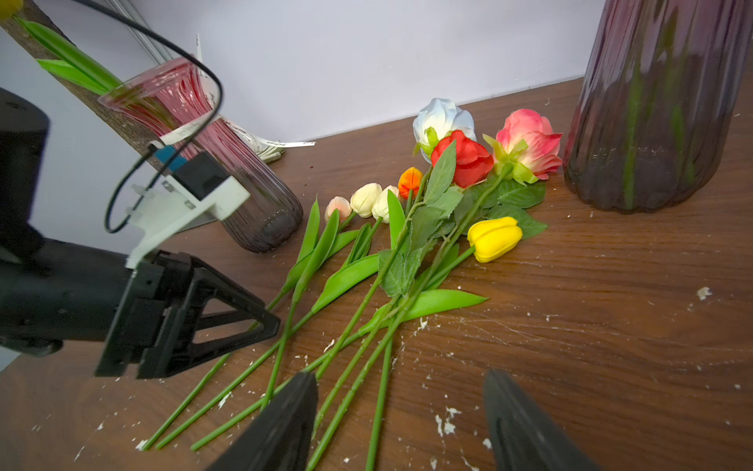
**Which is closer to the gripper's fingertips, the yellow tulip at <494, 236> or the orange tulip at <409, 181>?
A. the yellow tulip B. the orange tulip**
A.

